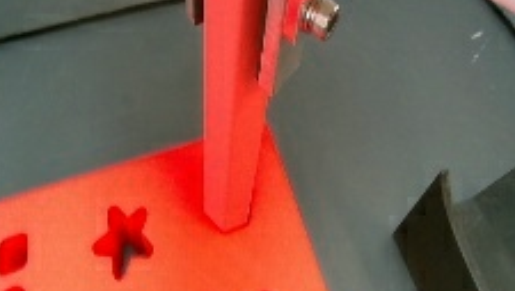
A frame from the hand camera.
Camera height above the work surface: 0.268 m
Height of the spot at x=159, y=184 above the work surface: 0.049 m
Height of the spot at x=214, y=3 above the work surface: 0.181 m
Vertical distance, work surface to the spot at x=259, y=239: 0.049 m
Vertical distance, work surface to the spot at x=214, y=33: 0.170 m
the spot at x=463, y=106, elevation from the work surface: 0.000 m
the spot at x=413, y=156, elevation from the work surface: 0.000 m
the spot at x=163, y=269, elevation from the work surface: 0.049 m
